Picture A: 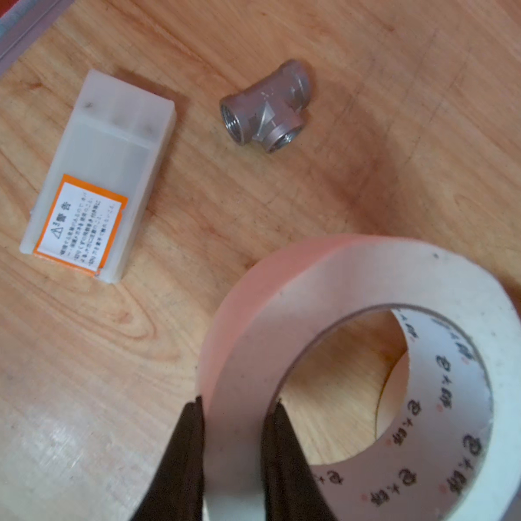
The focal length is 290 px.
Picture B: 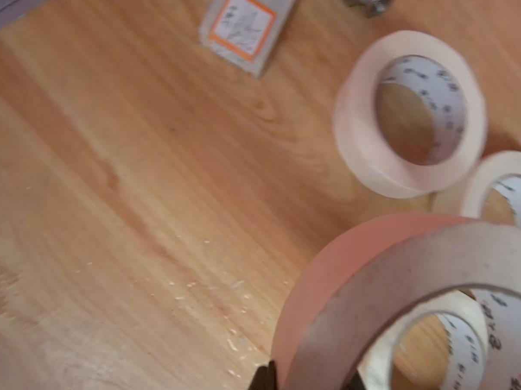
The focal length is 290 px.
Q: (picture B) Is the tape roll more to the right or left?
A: right
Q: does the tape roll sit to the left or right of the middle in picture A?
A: right
